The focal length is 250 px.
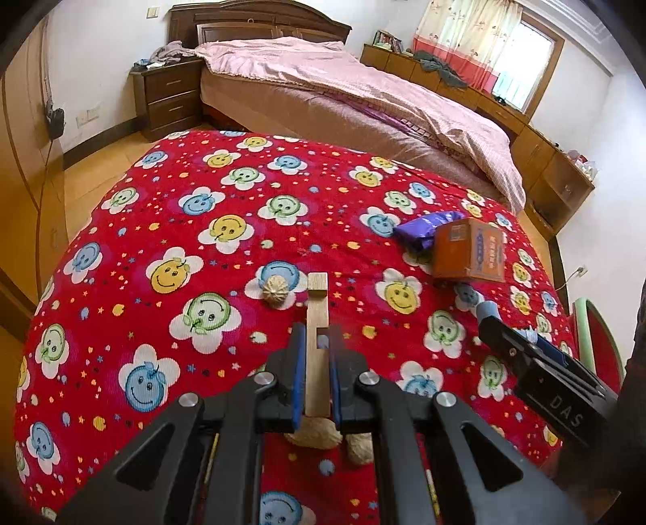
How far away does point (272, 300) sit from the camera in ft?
0.47

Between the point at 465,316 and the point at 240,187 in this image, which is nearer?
the point at 465,316

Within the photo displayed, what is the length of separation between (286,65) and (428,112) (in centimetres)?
77.5

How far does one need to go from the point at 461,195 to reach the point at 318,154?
207mm

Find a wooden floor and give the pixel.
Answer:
[97,178]

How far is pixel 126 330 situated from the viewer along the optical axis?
111 mm

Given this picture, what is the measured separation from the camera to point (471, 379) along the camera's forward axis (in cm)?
13.8

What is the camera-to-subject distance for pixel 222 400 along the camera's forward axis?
0.218 feet

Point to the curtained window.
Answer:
(509, 77)

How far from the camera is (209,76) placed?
105.1 centimetres

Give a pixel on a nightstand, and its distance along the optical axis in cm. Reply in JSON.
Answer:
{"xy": [170, 101], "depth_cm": 107.2}

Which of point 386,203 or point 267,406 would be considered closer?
point 267,406

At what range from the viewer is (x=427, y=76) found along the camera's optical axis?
2.11m

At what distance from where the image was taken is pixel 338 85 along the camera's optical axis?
82.8 centimetres

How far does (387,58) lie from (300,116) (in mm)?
2622

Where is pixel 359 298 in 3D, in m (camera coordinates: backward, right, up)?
(-0.162, 0.026, -0.020)

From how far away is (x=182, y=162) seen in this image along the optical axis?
0.712 ft

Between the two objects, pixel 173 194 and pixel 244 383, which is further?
pixel 173 194

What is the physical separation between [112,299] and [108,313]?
1.0cm

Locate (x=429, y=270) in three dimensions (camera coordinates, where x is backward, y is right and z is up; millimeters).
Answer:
(-191, 91, -3)
